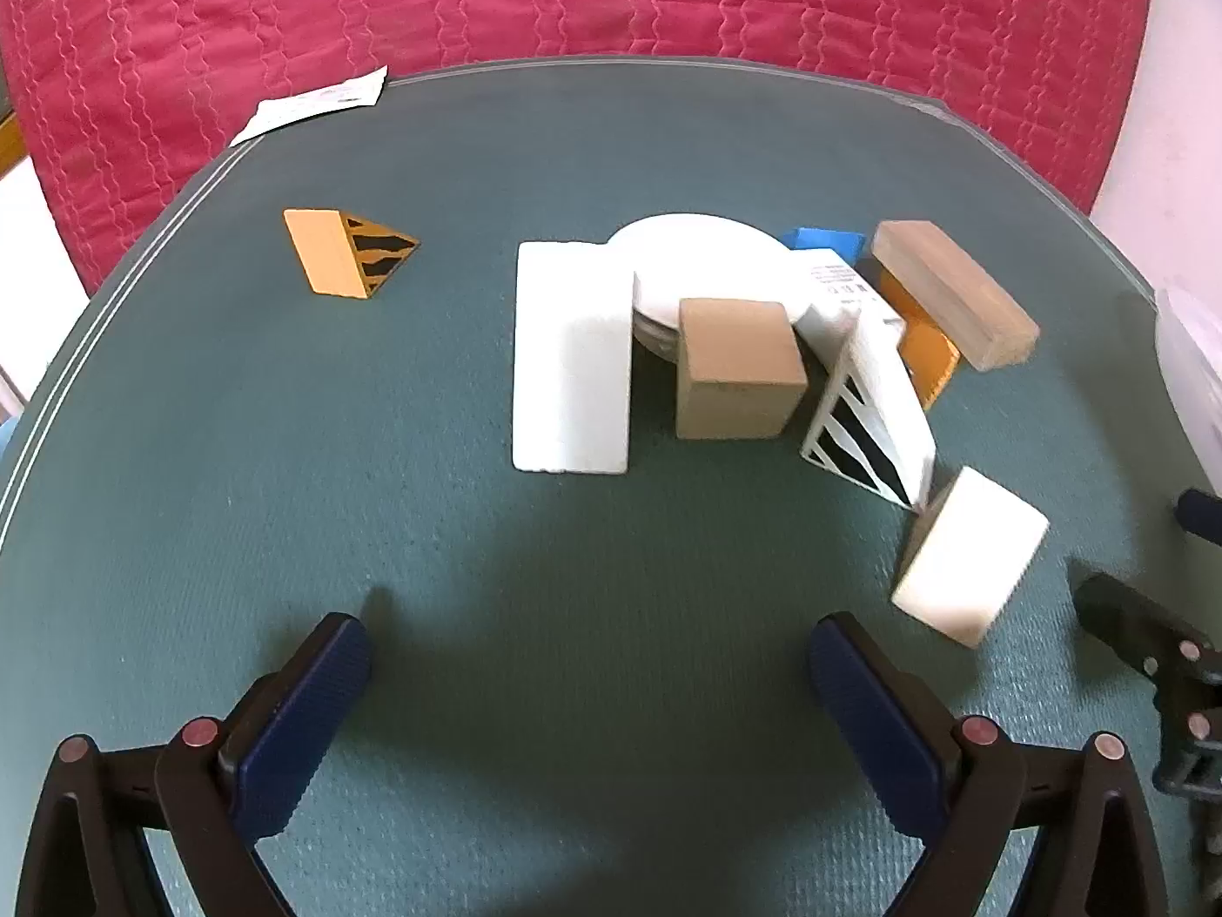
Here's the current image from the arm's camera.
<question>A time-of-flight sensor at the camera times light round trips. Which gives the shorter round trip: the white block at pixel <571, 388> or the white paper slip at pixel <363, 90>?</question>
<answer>the white block</answer>
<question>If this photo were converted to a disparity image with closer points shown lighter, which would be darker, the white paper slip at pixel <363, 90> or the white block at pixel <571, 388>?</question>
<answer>the white paper slip</answer>
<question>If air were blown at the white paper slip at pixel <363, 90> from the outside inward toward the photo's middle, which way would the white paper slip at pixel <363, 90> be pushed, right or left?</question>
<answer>right</answer>
